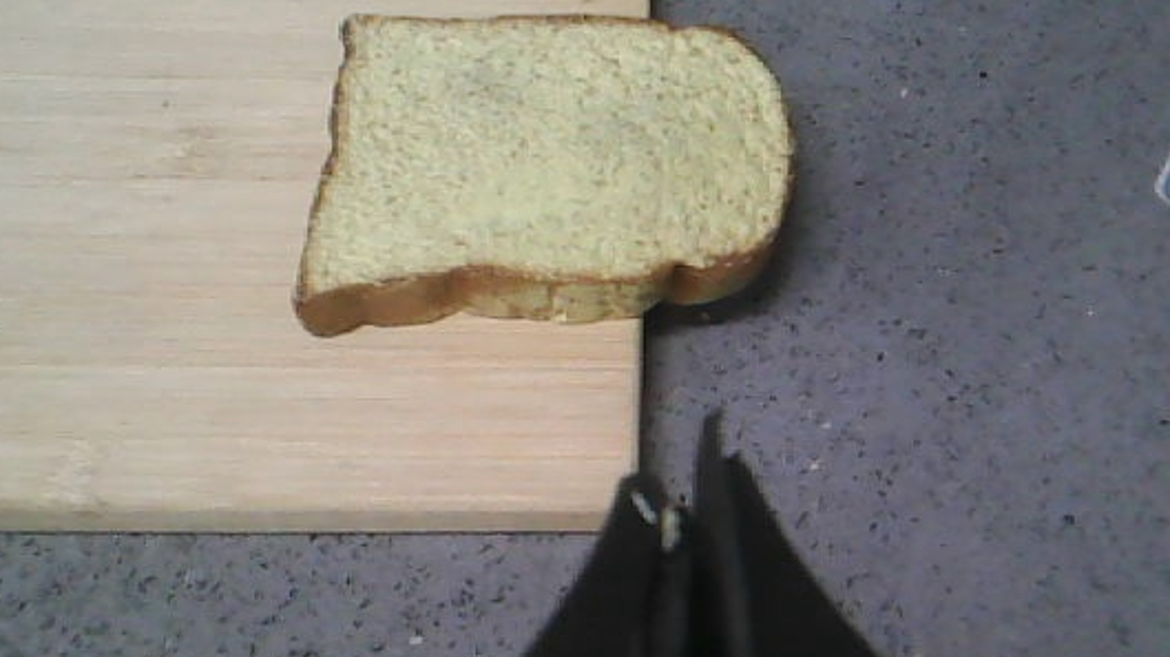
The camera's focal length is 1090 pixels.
depth of the bread	32.0 cm.
the bread est. width	13.8 cm.
lens-to-cutting board distance	33.0 cm.
